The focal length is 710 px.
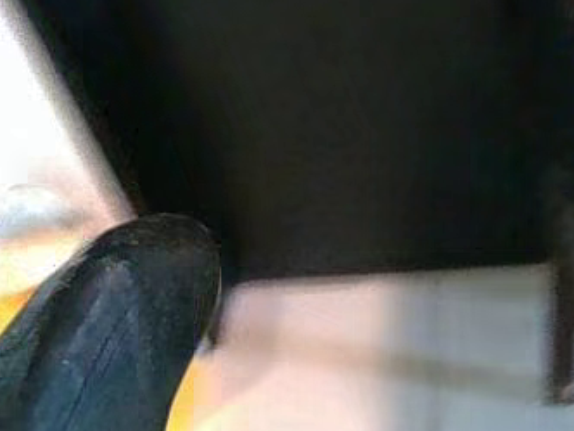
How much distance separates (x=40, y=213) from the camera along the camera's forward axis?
0.862 m

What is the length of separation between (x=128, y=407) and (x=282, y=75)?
0.778m

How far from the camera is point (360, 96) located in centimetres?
82.8

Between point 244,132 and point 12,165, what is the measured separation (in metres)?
0.264

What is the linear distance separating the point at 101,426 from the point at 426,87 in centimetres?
77.7

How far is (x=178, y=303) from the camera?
90 millimetres

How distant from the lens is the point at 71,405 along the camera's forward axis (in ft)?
0.220

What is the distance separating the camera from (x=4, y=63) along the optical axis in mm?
752

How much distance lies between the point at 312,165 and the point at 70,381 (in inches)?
32.84

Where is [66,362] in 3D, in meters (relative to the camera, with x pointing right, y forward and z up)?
(-0.020, 0.068, -0.013)

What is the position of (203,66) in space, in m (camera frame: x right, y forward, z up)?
(-0.097, 0.845, 0.174)

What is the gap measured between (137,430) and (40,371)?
0.053ft

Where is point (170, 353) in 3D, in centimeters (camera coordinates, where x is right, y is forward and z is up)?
(-1.4, 8.7, -1.7)

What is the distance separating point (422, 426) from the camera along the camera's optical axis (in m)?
0.924

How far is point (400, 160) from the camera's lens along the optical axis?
869mm

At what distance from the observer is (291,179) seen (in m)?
0.913

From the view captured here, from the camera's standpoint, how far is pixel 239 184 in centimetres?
93.2
